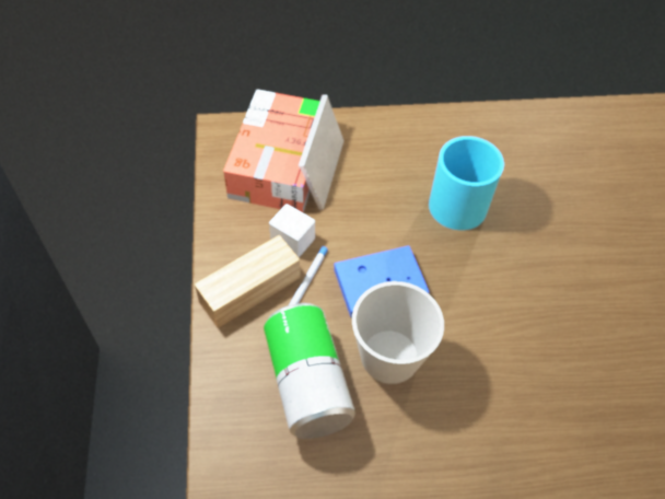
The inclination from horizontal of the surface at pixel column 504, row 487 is 0 deg.
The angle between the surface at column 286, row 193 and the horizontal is 90 deg.
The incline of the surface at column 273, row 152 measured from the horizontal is 0 deg.
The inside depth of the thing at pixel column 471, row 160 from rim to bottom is 0.08 meters.
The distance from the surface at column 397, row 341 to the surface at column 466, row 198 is 0.18 meters.
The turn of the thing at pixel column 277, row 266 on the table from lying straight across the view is 37 deg.
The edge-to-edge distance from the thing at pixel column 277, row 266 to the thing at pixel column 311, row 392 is 0.04 meters.
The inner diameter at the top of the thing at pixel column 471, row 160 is 0.07 meters.
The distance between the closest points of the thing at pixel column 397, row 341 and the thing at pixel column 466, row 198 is 0.14 meters.
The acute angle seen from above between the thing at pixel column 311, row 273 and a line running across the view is 65 deg.
